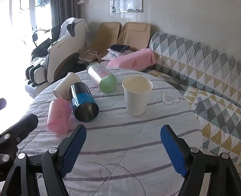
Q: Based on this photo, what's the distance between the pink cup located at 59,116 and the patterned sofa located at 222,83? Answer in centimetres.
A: roughly 129.9 centimetres
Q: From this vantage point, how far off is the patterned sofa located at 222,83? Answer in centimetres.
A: roughly 84.9 centimetres
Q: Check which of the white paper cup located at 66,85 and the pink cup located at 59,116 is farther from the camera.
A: the white paper cup
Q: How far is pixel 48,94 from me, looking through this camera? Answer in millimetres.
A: roughly 399 millimetres
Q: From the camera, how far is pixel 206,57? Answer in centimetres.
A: roughly 91.6 centimetres
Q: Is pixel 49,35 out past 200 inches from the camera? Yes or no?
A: no
